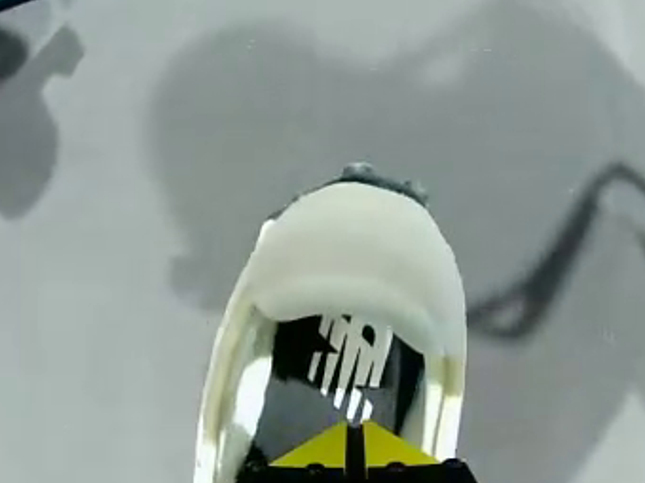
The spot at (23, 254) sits 19.7 centimetres from the camera.
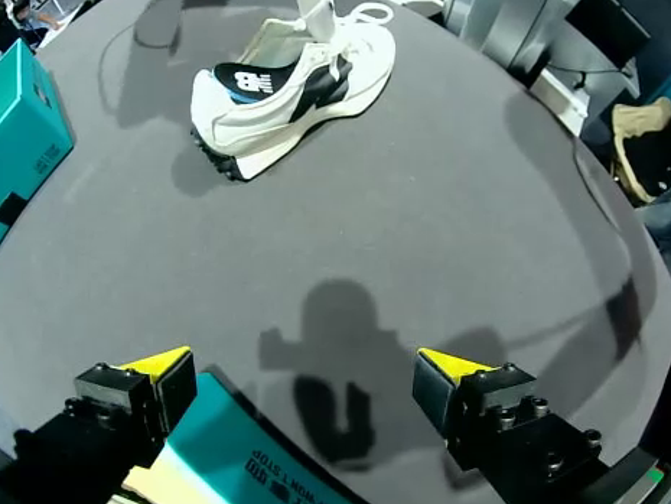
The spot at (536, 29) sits 49.5 centimetres from the camera.
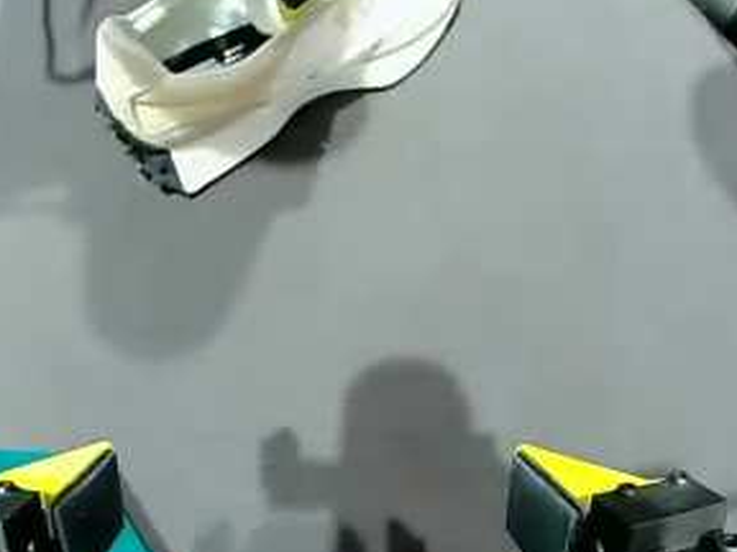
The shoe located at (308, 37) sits 29.1 centimetres from the camera.
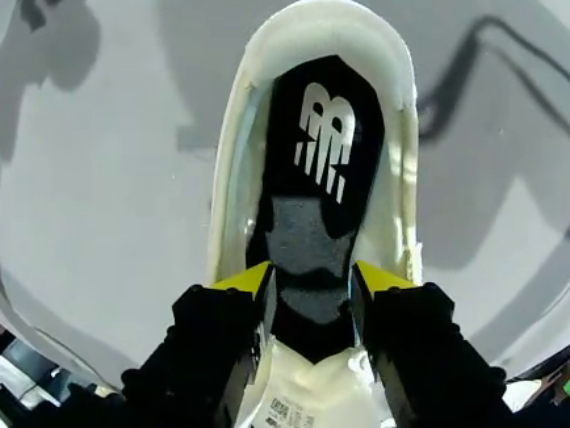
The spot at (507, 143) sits 16.9 centimetres from the camera.
